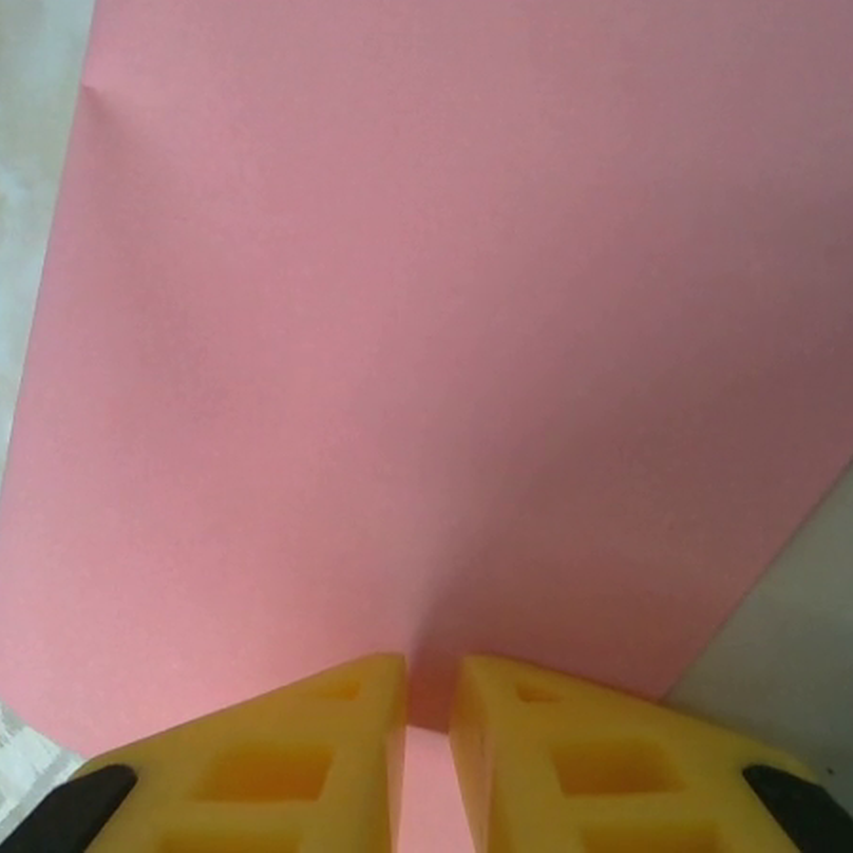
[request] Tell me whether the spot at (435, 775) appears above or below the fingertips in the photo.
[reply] Below.
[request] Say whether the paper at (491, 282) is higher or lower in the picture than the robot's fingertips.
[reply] Higher.
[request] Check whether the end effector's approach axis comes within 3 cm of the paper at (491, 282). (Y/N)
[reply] N.
